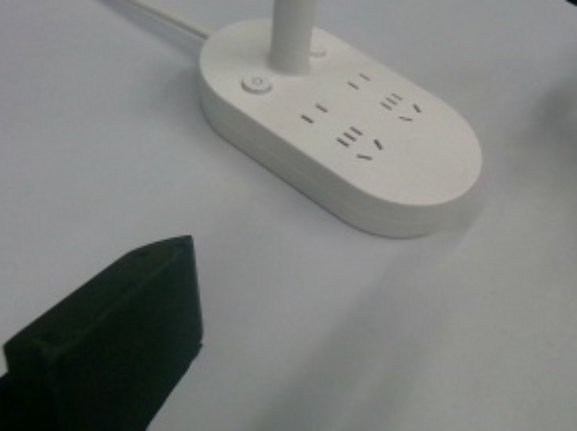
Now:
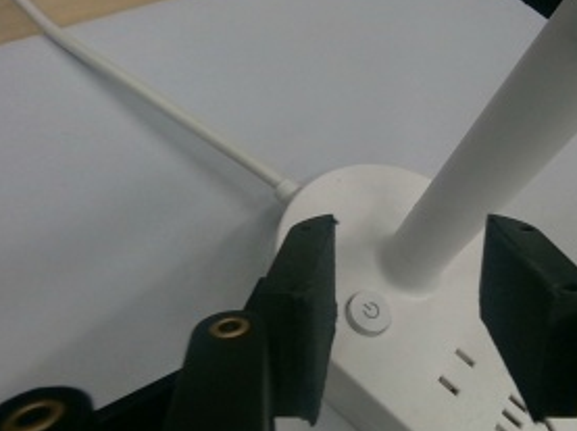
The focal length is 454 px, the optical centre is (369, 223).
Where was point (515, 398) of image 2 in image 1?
[354, 128]
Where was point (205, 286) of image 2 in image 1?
[163, 95]
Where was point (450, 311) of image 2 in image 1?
[315, 87]
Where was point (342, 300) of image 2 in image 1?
[239, 77]
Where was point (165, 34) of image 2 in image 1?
out of view
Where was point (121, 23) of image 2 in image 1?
out of view
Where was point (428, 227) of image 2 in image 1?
[279, 17]
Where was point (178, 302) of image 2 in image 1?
[145, 102]
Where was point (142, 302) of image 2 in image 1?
[123, 101]
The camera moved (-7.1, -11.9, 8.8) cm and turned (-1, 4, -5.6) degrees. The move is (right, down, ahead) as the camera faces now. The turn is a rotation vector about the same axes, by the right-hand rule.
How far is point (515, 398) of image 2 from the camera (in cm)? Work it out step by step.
Match in image 1: (354, 128)
Lens distortion: small
Corrected for the turn = (354, 128) rotated by (1, -4, 5.6) degrees = (332, 117)
Shift in y = 117 - 398 = -281 px
Pixels from centre = 117 - 223 = -106 px
Depth = (focal length * move down - pixels from centre * move ahead) / shift = (454 * (-11.9) - (-106) * 8.8) / (-281) = (-5402.6 - (-932.8)) / (-281) = -4469.8 / (-281) = 15.9 cm
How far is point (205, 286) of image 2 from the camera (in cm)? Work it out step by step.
Match in image 1: (163, 95)
Lens distortion: small
Corrected for the turn = (163, 95) rotated by (1, -4, 5.6) degrees = (137, 60)
Shift in y = 60 - 286 = -226 px
Pixels from centre = 60 - 223 = -163 px
Depth = (focal length * move down - pixels from centre * move ahead) / shift = (454 * (-11.9) - (-163) * 8.8) / (-226) = (-5402.6 - (-1434.4)) / (-226) = -3968.2 / (-226) = 17.6 cm
